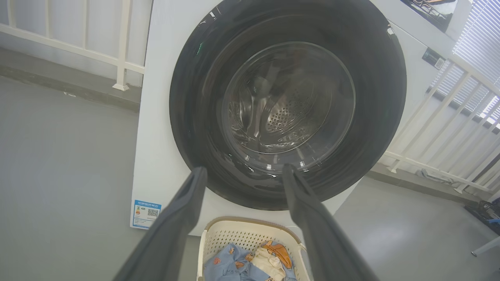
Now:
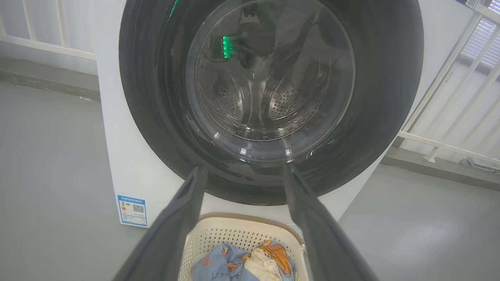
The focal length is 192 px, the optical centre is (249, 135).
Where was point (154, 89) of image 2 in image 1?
[195, 107]
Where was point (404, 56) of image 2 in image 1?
[393, 98]
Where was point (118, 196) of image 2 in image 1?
[135, 201]
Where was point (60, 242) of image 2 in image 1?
[67, 247]
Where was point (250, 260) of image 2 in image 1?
[256, 258]
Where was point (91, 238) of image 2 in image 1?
[98, 242]
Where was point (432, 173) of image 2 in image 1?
[394, 182]
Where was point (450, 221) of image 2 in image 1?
[408, 224]
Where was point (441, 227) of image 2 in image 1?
[401, 229]
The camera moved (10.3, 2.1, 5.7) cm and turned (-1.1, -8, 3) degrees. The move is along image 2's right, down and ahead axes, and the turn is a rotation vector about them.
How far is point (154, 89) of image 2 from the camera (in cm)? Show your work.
Match in image 1: (195, 107)
Lens distortion: small
With the camera's turn undone = (195, 107) rotated by (1.1, 8, -3) degrees = (221, 106)
Parallax in x = 221 - 154 = 67 px
Pixels from centre = 221 - 249 = -28 px
Depth = (focal length × move right - pixels from centre × move ahead) / parallax = (192 × 10.3 - (-28) × 5.7) / 67 = (1977.6 - (-159.6)) / 67 = 2137.2 / 67 = 31.9 cm
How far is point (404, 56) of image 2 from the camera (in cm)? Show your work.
Match in image 1: (393, 98)
Lens distortion: too large to triangulate
Depth by eye ≈ 26.8 cm
